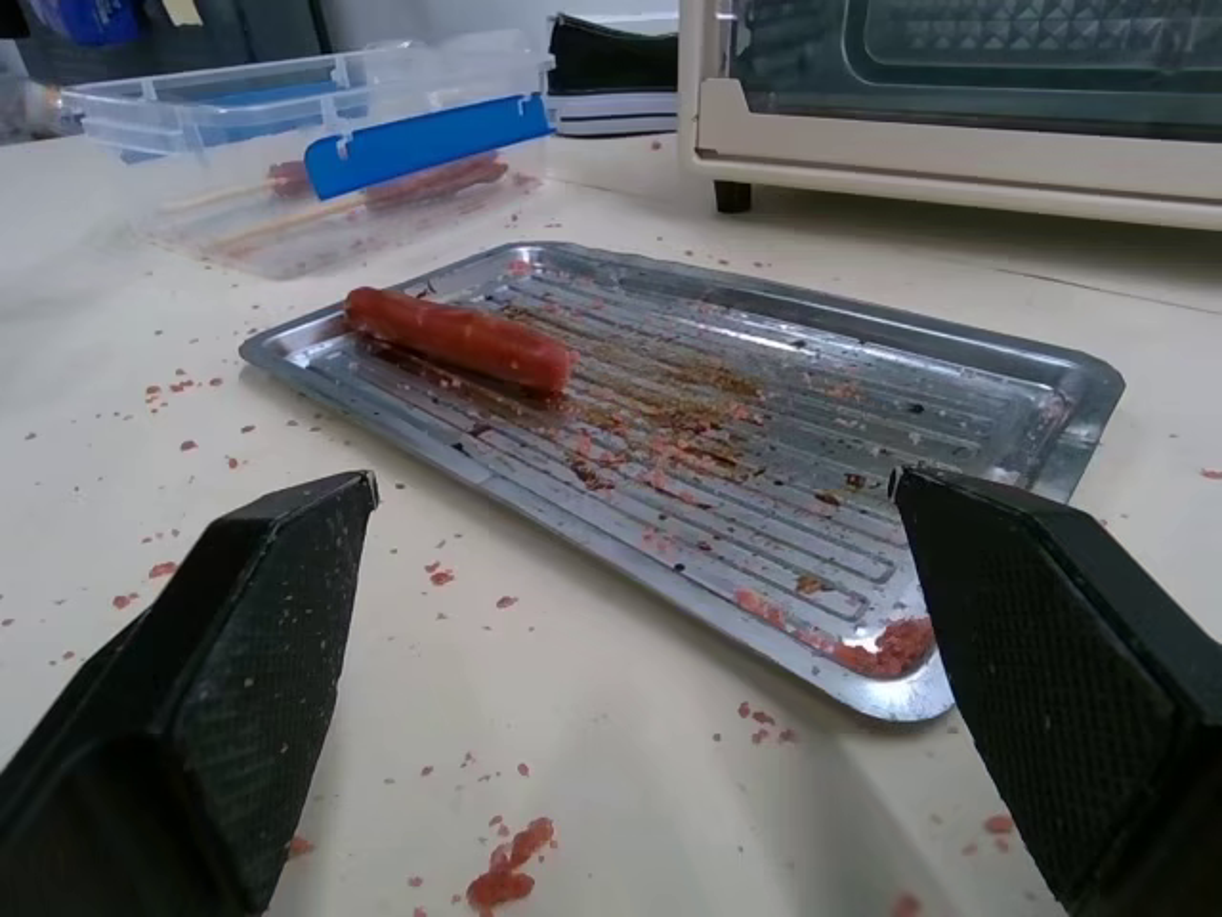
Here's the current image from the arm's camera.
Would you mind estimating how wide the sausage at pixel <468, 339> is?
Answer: 1.6 cm
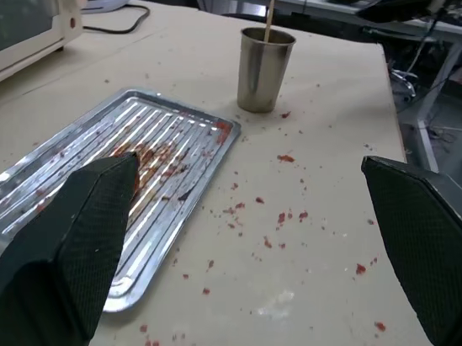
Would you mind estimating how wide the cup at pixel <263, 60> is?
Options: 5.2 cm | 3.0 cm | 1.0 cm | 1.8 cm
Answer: 5.2 cm
